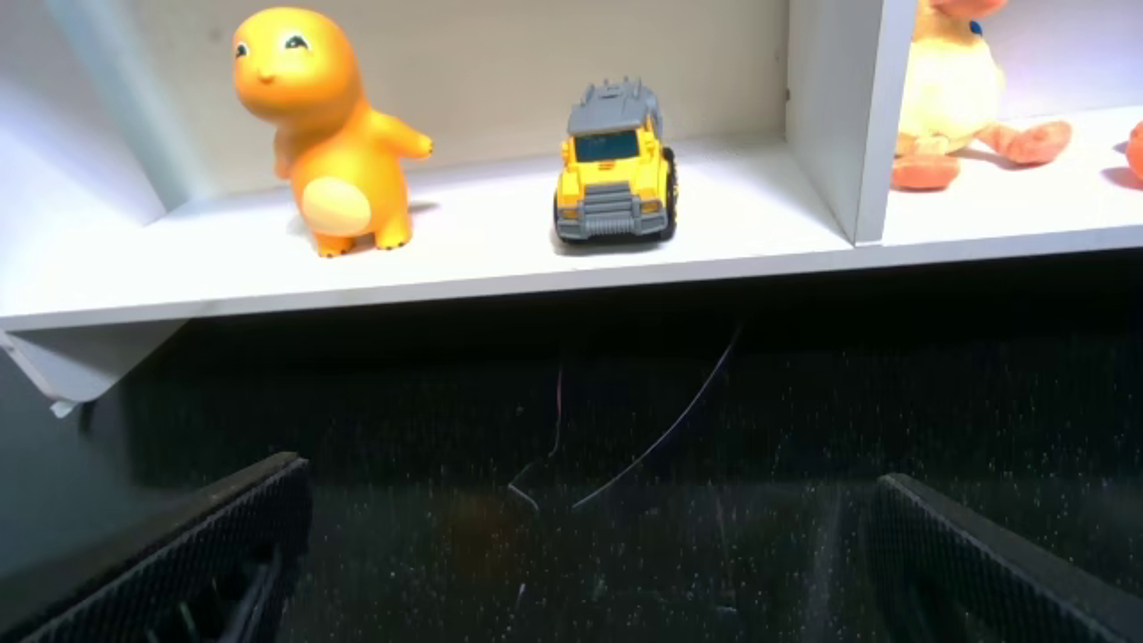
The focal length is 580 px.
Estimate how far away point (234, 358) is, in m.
0.461
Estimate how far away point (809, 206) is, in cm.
31.7
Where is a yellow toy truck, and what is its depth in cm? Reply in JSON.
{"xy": [617, 190], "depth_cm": 28.3}
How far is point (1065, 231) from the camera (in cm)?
25.8
